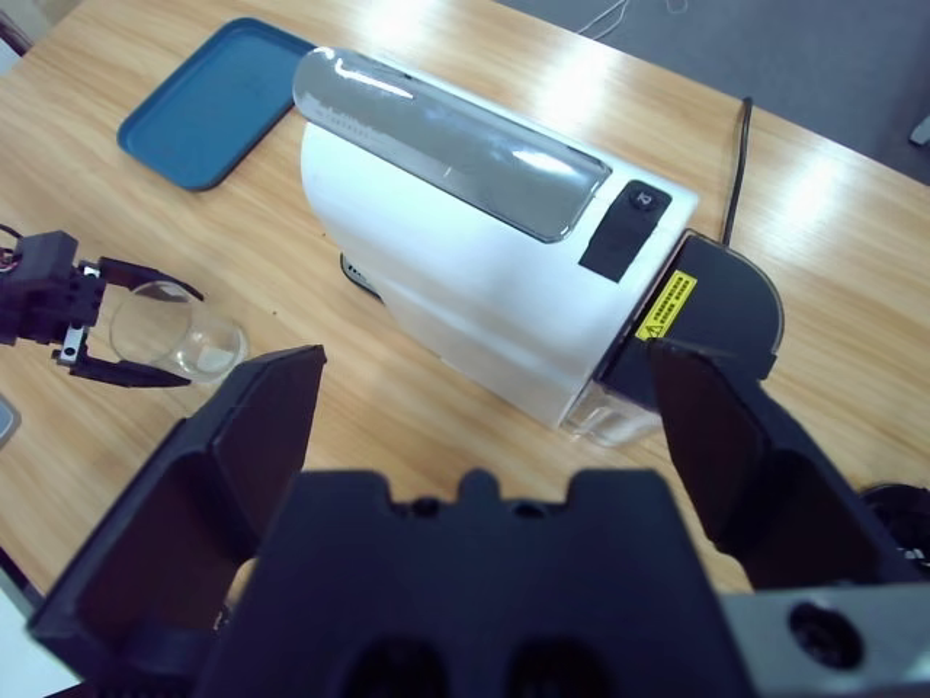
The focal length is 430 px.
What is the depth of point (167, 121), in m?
0.507
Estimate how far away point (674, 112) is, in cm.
46.1
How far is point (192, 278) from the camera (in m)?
0.447
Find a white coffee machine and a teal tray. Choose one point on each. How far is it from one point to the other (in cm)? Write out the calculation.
White coffee machine: pixel (467, 262), depth ≈ 20.9 cm
Teal tray: pixel (218, 103), depth ≈ 50.7 cm
Offset across the image ≈ 40.1 cm
Depth offset = 50.7 − 20.9 = 29.8 cm
Distance = √(offset across the image² + depth offset²) = √(40.1² + 29.8²) = 50.0 cm
